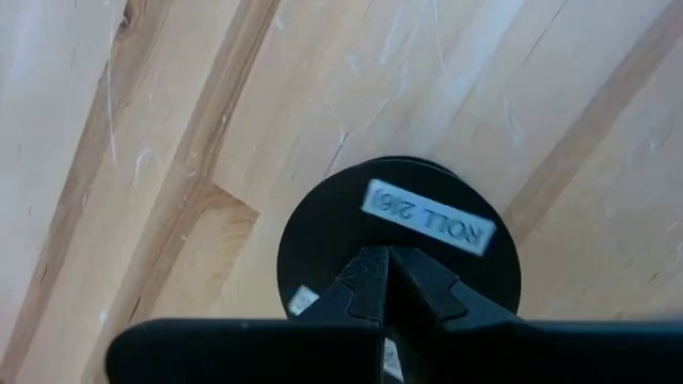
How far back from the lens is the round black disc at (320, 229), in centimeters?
Roughly 9.8 centimeters from the viewpoint.
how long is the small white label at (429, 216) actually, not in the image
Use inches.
That's around 1.4 inches.
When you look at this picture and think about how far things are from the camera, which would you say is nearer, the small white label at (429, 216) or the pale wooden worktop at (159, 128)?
The small white label is closest.
